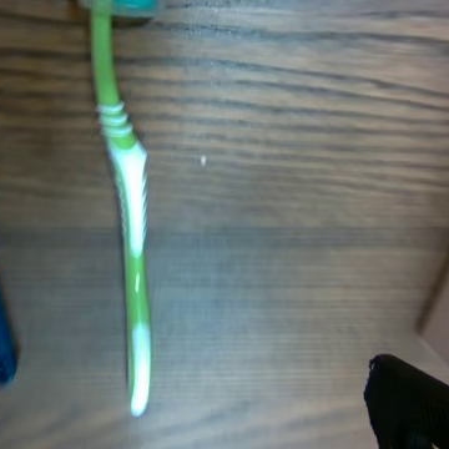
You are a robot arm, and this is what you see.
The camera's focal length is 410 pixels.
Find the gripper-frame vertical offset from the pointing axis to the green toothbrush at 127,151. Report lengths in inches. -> Up by 1.4 in.
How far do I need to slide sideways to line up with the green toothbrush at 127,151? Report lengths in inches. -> Left by 0.5 in.
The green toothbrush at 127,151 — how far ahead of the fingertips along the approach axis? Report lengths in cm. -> Around 5.8 cm.
